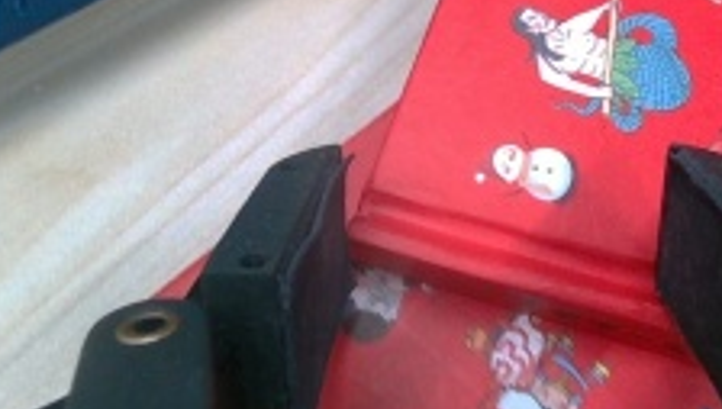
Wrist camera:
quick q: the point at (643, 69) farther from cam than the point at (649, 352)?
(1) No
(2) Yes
2

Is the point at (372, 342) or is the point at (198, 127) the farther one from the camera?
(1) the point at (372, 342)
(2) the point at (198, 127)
2

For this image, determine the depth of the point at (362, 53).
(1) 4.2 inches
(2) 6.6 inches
2

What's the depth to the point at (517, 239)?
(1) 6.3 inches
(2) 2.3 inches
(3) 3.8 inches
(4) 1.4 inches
3

